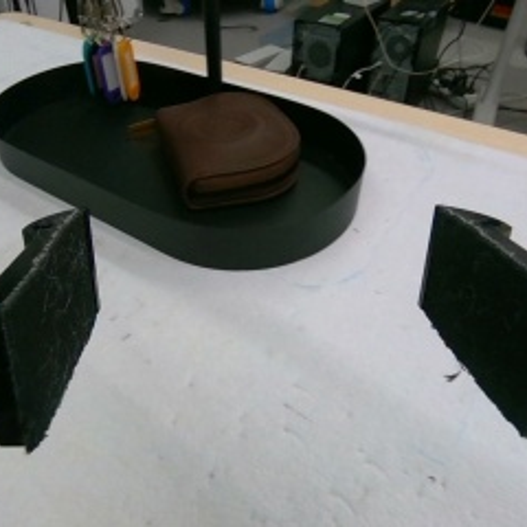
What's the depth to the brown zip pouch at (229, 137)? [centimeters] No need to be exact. 31 centimeters
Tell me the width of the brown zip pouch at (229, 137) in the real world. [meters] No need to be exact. 0.08 meters
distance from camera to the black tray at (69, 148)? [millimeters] 371 millimeters
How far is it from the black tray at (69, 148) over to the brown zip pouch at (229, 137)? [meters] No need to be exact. 0.14 meters
